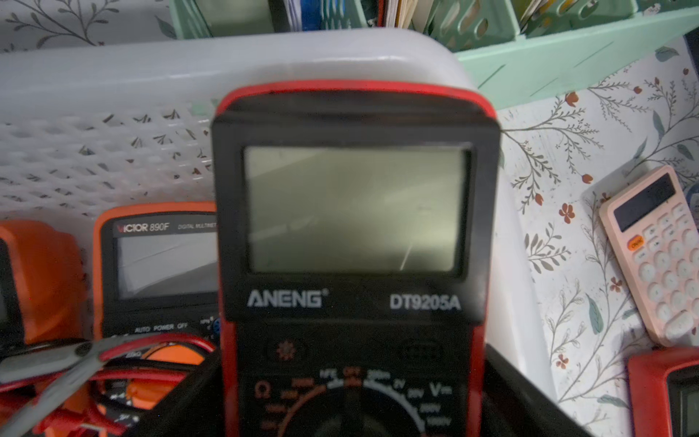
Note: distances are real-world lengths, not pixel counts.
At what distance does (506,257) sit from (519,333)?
27 mm

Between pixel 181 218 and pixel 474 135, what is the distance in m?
0.174

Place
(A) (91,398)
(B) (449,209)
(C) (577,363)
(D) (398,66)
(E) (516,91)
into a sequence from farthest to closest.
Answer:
(C) (577,363) > (E) (516,91) > (A) (91,398) > (D) (398,66) > (B) (449,209)

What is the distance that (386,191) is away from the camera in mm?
60

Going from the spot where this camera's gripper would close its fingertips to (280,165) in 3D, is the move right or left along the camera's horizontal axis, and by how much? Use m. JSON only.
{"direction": "left", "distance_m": 0.017}

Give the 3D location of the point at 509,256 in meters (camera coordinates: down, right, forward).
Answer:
(0.014, 0.062, 0.095)

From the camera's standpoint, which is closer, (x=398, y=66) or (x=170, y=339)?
(x=398, y=66)

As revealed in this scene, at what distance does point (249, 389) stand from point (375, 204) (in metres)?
0.054

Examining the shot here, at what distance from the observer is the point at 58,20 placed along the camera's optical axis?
0.573ft

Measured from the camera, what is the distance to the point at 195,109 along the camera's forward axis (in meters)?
0.094

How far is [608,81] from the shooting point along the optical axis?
0.795 feet

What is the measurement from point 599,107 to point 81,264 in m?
0.443

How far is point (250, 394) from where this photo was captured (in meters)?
0.062

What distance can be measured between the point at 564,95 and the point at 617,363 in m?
0.235

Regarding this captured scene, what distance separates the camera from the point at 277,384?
62mm

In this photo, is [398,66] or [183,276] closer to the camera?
[398,66]

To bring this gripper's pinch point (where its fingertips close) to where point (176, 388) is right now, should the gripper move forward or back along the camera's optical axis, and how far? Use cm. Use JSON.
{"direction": "back", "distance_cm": 3.7}

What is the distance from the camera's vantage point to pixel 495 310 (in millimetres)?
95

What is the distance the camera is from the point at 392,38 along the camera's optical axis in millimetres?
92

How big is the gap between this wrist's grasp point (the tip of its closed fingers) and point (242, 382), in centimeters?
4.5

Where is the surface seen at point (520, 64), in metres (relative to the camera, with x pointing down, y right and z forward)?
(-0.084, 0.100, 0.143)

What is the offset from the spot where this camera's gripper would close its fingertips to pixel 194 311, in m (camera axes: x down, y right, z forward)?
(0.005, -0.098, 0.060)

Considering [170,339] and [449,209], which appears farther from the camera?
[170,339]

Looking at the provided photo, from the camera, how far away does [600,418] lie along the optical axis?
213mm

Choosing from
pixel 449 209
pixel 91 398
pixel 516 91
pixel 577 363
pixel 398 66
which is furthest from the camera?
pixel 577 363

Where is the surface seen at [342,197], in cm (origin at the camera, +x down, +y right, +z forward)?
(-0.5, -0.2, 6.0)

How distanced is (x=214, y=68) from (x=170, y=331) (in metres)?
0.147
